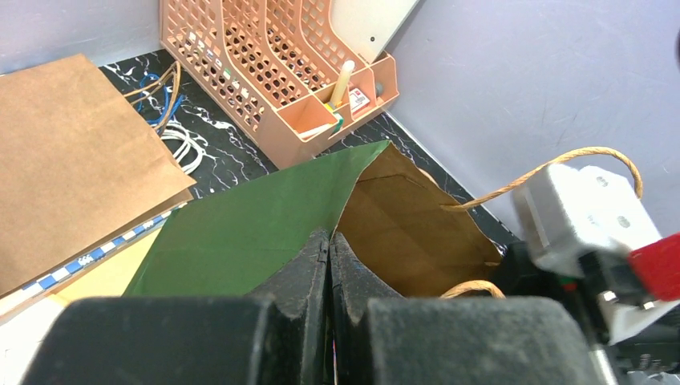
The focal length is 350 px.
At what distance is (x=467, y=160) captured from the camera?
2.384 feet

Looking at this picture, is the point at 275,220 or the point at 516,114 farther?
the point at 516,114

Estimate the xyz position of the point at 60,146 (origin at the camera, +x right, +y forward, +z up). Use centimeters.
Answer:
(-31.4, 39.3, 5.7)

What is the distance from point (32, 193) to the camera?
1.177 ft

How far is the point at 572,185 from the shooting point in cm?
13.8

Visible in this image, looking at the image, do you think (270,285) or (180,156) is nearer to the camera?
(270,285)

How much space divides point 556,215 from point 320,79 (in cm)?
60.5

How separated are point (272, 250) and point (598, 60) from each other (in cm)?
60.1

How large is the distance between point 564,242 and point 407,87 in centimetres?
64.2

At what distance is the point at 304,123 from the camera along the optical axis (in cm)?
57.6

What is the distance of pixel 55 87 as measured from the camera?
1.400 ft

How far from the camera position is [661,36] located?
18.42 inches

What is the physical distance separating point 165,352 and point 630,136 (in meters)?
0.716

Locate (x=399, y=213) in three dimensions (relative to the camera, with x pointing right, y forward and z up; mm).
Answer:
(47, 245, -13)

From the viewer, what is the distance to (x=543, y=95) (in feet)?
1.917

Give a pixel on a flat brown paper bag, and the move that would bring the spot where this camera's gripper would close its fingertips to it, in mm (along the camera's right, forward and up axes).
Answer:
(72, 144), offset (-301, 248, 77)

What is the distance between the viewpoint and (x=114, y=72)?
1.688 feet

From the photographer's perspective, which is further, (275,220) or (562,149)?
(562,149)
